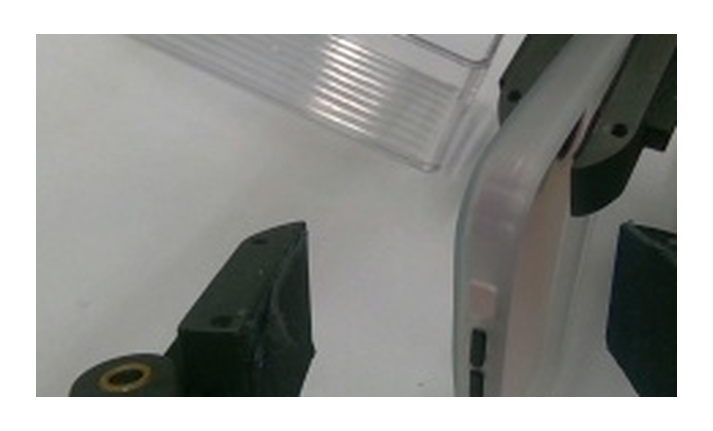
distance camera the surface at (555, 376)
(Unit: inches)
About 10.4 inches from the camera.
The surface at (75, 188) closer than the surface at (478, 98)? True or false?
true
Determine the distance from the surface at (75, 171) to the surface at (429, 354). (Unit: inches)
I get 7.2 inches.
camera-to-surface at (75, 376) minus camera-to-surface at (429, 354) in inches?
-1.5 inches.
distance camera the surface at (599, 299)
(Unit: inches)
Depth: 12.0 inches.
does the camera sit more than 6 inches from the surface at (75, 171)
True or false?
true
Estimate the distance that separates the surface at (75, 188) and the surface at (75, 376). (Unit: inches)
It comes to 3.8 inches.
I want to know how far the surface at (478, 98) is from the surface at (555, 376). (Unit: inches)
About 8.3 inches, straight-line.
